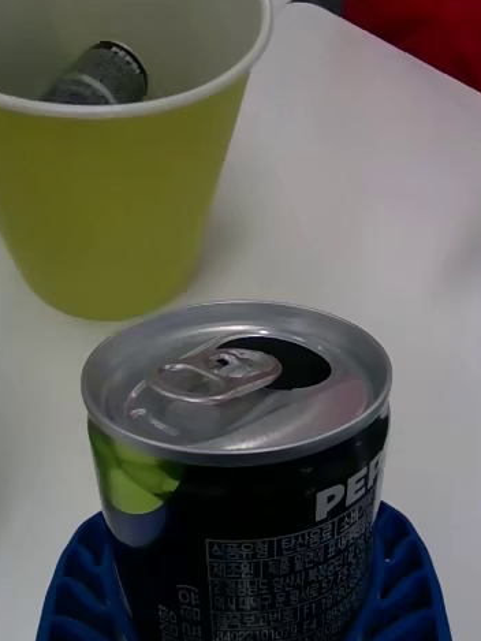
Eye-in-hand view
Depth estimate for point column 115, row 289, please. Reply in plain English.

Point column 115, row 289 sits about 404 mm away.

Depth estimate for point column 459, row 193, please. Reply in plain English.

Point column 459, row 193 sits about 588 mm away.

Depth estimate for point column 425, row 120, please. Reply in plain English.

Point column 425, row 120 sits about 643 mm away.

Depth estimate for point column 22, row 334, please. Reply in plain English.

Point column 22, row 334 sits about 428 mm away.

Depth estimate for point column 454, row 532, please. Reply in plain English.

Point column 454, row 532 sits about 397 mm away.

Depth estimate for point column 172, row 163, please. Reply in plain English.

Point column 172, row 163 sits about 300 mm away.

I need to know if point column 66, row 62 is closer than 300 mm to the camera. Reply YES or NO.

NO

